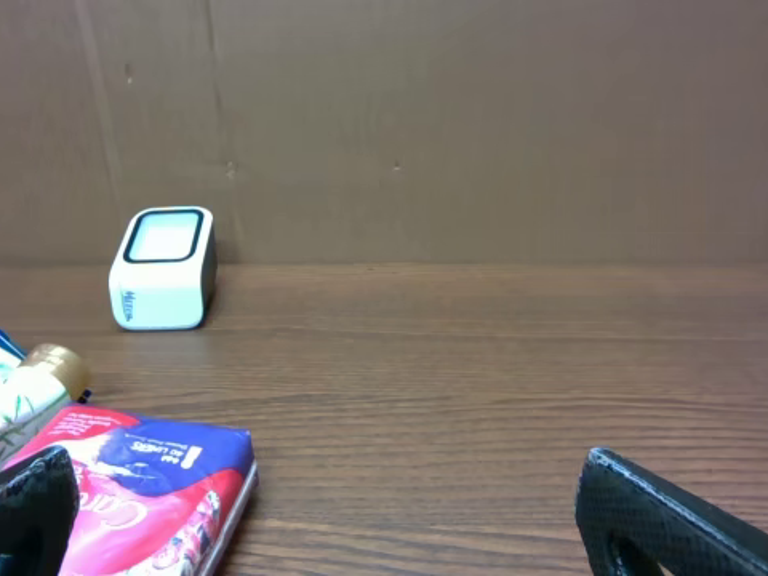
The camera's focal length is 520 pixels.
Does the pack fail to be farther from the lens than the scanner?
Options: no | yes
yes
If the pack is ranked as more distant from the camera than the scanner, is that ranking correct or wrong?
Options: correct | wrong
wrong
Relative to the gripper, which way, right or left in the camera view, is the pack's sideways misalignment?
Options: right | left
left
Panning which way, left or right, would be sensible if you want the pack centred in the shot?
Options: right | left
left
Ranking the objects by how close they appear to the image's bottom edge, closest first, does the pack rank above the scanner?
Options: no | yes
yes
